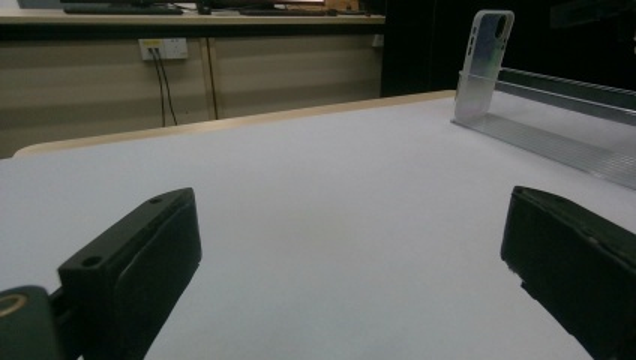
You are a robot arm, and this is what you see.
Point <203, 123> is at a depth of 502 millimeters.
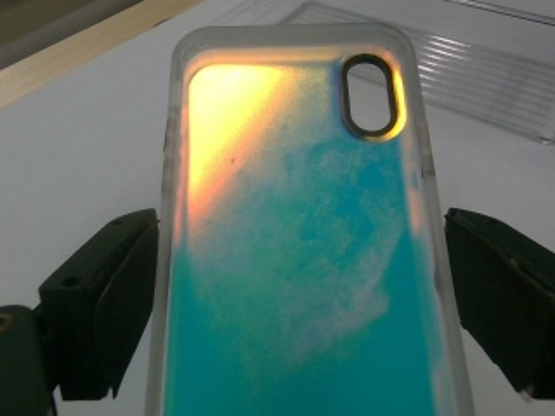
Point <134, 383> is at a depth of 164 millimeters.
